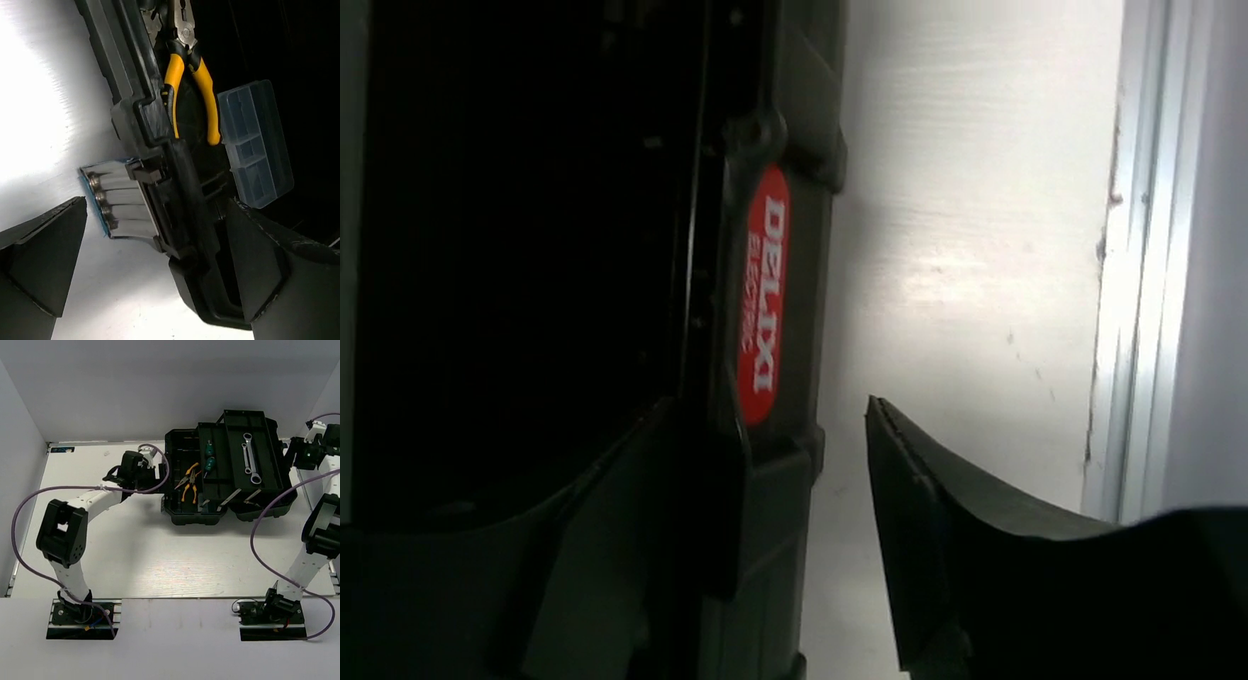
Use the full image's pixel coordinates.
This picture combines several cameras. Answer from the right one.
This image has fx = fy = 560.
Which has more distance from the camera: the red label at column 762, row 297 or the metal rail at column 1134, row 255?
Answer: The metal rail
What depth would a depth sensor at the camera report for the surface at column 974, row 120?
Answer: Around 28.0cm
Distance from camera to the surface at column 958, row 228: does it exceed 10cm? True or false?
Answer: True
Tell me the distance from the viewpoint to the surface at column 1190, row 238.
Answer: Around 26.5cm
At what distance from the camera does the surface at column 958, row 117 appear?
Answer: Around 28.2cm
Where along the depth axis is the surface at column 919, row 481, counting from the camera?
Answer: Around 9.0cm
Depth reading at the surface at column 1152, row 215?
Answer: Around 26.9cm
